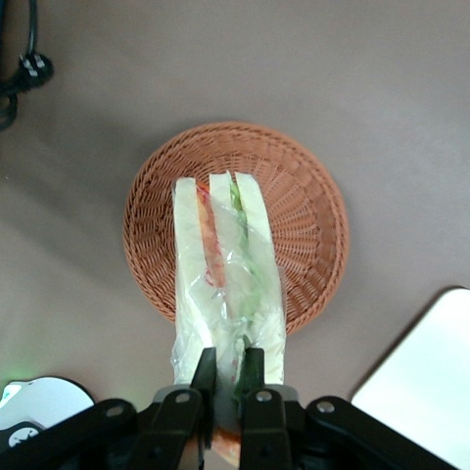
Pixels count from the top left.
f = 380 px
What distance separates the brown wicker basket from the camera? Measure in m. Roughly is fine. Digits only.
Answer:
0.52
